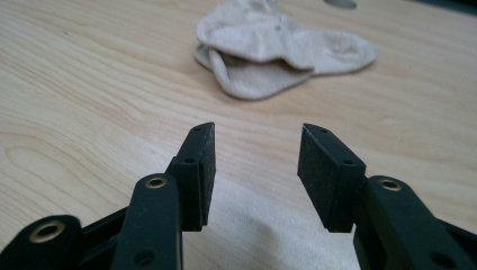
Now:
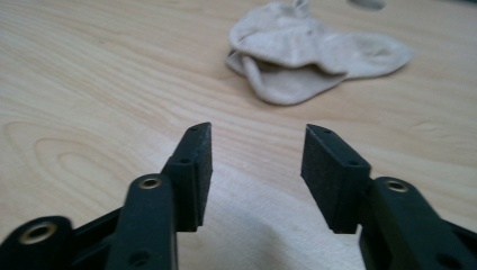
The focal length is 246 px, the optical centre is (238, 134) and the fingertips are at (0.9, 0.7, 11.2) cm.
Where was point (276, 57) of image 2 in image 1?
[243, 52]
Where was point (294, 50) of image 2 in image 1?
[261, 44]
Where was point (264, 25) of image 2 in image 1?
[232, 20]
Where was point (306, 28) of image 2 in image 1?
[274, 23]
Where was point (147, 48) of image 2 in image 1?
[114, 41]
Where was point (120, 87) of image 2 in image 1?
[82, 79]
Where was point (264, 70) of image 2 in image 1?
[231, 64]
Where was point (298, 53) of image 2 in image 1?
[265, 48]
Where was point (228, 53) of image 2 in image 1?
[197, 47]
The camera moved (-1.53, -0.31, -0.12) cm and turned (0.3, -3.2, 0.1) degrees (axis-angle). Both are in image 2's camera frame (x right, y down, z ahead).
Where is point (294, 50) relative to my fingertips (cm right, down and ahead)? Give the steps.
In image 1: (261, 44)
Lens distortion: small
With the camera's turn undone = (261, 44) rotated by (-0.3, 3.2, -0.1) degrees = (275, 45)
Disparity in x = 275 - 294 = -19 px
Pixels from centre = 275 - 238 = 37 px
Depth = (focal length * move right - pixels from centre * move ahead) / disparity = (246 * (-1.53) - 37 * (-0.12)) / (-19) = (-376.38 - (-4.44)) / (-19) = -371.94 / (-19) = 19.6 cm
Right of the camera = (x - centre x) * depth / focal length = (294 - 238) * 19.6 / 246 = 4.5 cm
Down from the camera = (y - centre y) * depth / focal length = (50 - 134) * 19.6 / 246 = -6.7 cm
From the fingertips = (right, down, depth) - fingertips = (4.5, -6.7, 19.6) - (0.9, 0.7, 11.2) = (3.6, -7.4, 8.4) cm
Would closing now pinch that exact spot? no
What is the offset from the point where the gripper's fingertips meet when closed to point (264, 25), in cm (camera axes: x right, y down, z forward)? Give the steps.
In image 1: (232, 20)
Lens distortion: small
With the camera's turn undone = (232, 20) rotated by (-0.3, 3.2, -0.1) degrees = (246, 22)
Disparity in x = 246 - 264 = -18 px
Pixels from centre = 246 - 238 = 8 px
Depth = (focal length * move right - pixels from centre * move ahead) / disparity = (246 * (-1.53) - 8 * (-0.12)) / (-18) = (-376.38 - (-0.96)) / (-18) = -375.42 / (-18) = 20.9 cm
Right of the camera = (x - centre x) * depth / focal length = (264 - 238) * 20.9 / 246 = 2.2 cm
Down from the camera = (y - centre y) * depth / focal length = (25 - 134) * 20.9 / 246 = -9.3 cm
From the fingertips = (right, down, depth) - fingertips = (2.2, -9.3, 20.9) - (0.9, 0.7, 11.2) = (1.3, -10.0, 9.7) cm
Would closing now pinch that exact spot? no
